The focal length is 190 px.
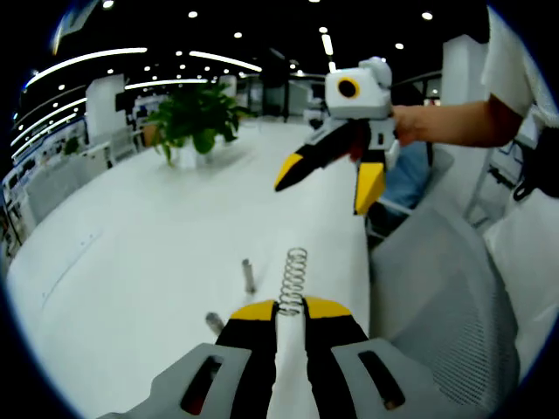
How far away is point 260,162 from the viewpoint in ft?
2.135

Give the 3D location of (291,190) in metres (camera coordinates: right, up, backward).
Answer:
(0.015, 0.060, -0.485)

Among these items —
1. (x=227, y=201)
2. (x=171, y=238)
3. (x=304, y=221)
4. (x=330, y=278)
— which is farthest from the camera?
(x=227, y=201)

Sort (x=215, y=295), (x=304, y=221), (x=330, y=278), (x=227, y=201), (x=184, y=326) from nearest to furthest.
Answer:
(x=184, y=326) → (x=215, y=295) → (x=330, y=278) → (x=304, y=221) → (x=227, y=201)

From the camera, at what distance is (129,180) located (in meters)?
0.520

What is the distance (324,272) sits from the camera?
0.272 meters

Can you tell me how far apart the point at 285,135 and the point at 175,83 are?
581.7cm

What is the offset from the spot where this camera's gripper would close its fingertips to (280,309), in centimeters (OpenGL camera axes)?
(-0.7, -0.1, 1.0)

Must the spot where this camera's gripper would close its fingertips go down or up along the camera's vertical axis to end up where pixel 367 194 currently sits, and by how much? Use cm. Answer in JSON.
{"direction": "up", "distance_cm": 7.5}

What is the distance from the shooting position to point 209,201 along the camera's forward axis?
42.0 centimetres

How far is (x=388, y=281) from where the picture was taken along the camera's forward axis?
0.787 feet

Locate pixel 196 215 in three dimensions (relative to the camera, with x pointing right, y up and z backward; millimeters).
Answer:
(-195, -3, -371)

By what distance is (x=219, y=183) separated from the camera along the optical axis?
497 mm

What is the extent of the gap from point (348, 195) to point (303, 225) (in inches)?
7.62

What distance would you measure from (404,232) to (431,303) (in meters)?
0.121

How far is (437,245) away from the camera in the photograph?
0.185m

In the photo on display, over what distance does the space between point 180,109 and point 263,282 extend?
0.552 m

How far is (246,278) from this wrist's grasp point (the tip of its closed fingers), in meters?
0.119

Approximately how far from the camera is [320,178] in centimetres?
56.3

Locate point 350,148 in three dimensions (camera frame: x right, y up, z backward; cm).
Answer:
(8.7, 8.7, -22.8)

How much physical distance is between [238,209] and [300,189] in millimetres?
182

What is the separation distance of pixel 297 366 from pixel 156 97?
21.455ft

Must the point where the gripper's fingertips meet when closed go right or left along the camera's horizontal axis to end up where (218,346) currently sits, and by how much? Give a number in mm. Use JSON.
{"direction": "left", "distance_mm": 30}

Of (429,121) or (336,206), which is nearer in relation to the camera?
(429,121)

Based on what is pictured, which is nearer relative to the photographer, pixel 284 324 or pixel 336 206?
pixel 284 324

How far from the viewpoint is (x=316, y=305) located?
0.306 feet

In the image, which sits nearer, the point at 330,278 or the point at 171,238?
the point at 330,278
